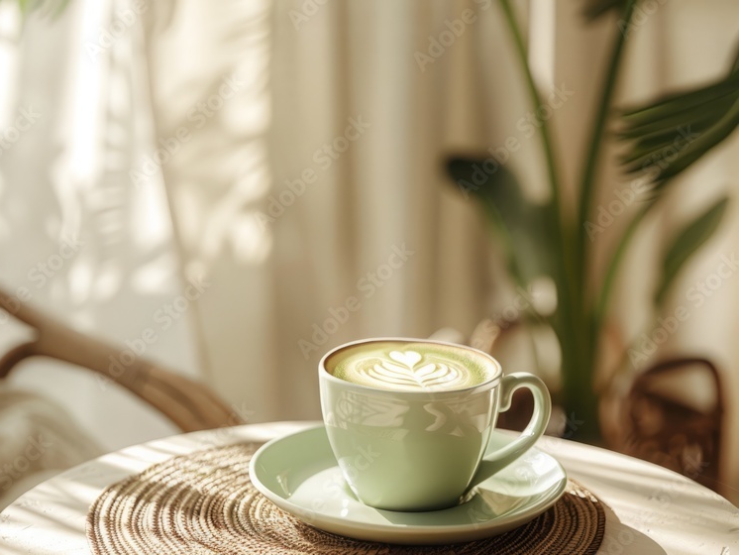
Input: Work out whether the green palm leaf @ (507, 216) or the light green cup @ (420, 419) is the more distant one.
Output: The green palm leaf
Input: Give me the depth of the saucer @ (346, 515).
Output: 0.65 metres
Input: Order the spot at (160, 52) and the cup handle by distance to the camera: which is closest?
Output: The cup handle
Input: What's the depth to the spot at (508, 224)?
Output: 1.32 metres
Input: how far is it the light green cup @ (420, 419) to the green palm leaf @ (507, 216)
Output: 0.72 metres
Input: Farther one, the spot at (689, 130) or the spot at (689, 48)?
Output: The spot at (689, 48)
